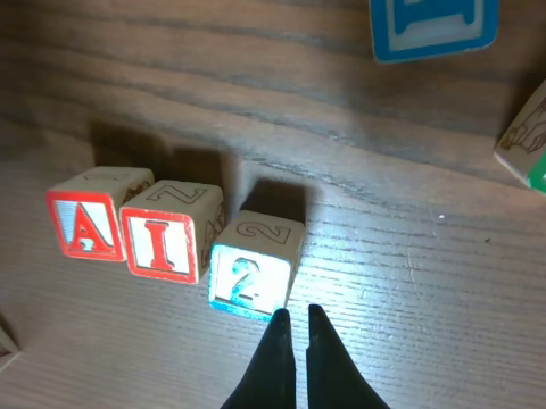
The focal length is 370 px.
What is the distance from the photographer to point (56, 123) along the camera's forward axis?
0.17 metres

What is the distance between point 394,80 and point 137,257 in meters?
0.12

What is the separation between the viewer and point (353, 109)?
0.434 feet

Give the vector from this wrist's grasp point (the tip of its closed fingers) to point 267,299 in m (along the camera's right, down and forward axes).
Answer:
(-0.005, 0.001, 0.043)

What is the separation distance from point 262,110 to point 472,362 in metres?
0.14

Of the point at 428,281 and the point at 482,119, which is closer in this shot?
the point at 482,119

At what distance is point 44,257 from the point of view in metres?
0.20

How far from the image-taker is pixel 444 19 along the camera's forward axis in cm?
9.0

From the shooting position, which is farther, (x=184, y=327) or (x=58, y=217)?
(x=184, y=327)

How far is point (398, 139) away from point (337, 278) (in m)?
0.07

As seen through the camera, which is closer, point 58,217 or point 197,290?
point 58,217

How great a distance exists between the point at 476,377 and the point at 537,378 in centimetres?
2.5

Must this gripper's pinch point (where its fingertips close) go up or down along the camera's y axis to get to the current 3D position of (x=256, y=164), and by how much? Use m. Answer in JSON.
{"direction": "up", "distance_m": 0.051}

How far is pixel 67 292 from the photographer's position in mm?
207

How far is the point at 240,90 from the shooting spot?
139 millimetres

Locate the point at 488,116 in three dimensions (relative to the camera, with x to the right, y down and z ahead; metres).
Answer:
(0.073, -0.030, 0.122)

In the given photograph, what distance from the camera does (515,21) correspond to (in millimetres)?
110

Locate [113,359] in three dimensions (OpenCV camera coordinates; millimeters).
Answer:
(-94, 92, 221)

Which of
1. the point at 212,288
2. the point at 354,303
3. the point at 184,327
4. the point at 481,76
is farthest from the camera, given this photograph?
the point at 184,327

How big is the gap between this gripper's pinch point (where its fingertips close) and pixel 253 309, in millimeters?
48

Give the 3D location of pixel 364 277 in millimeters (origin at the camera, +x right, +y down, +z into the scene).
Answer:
(40, 32, 158)

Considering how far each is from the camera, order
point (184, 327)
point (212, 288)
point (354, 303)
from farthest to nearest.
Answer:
point (184, 327) > point (354, 303) > point (212, 288)

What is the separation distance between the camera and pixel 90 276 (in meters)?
0.20

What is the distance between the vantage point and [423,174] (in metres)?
0.14

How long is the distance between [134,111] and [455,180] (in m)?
0.13

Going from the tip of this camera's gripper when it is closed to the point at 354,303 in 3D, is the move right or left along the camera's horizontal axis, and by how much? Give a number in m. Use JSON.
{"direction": "right", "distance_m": 0.033}

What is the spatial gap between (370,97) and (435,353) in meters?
0.12
